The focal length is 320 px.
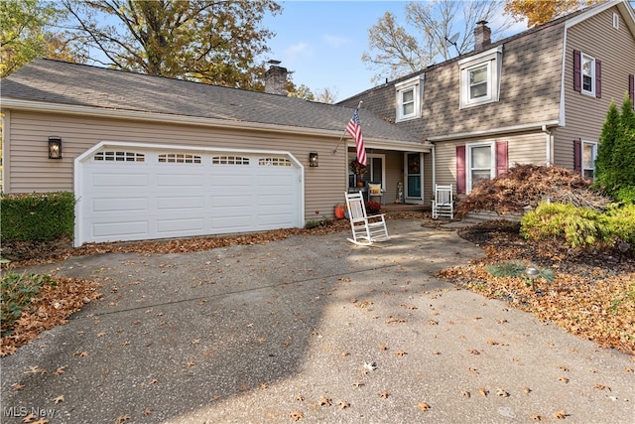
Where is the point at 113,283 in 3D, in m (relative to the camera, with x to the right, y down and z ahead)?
(-2.89, 1.01, 4.57)

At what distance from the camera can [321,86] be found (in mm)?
27484

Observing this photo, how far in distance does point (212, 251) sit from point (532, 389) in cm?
555

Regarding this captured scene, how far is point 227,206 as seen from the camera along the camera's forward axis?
8.12 m

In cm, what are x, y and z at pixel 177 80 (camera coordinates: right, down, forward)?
(-434, -405, 997)

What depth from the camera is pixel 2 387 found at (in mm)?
2336

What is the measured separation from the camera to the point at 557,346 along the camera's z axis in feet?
9.94

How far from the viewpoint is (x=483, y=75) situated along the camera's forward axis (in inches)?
413

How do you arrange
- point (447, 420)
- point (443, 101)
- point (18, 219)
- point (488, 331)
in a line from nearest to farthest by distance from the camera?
point (447, 420), point (488, 331), point (18, 219), point (443, 101)

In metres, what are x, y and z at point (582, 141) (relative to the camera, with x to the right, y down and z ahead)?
(7.85, -2.08, 9.52)

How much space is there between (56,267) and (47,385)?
366 centimetres

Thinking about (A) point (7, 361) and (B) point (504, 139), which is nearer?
(A) point (7, 361)

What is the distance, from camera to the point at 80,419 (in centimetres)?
207

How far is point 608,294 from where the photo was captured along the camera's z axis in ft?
13.8

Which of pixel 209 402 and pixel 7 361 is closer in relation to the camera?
pixel 209 402

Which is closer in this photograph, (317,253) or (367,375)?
(367,375)

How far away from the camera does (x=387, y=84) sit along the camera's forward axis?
563 inches

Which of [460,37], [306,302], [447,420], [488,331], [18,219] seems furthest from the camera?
[460,37]

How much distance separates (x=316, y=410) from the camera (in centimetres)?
216

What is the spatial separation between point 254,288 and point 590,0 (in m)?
21.9

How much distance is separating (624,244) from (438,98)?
305 inches

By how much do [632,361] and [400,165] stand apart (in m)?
11.2

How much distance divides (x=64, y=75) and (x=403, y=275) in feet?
29.6
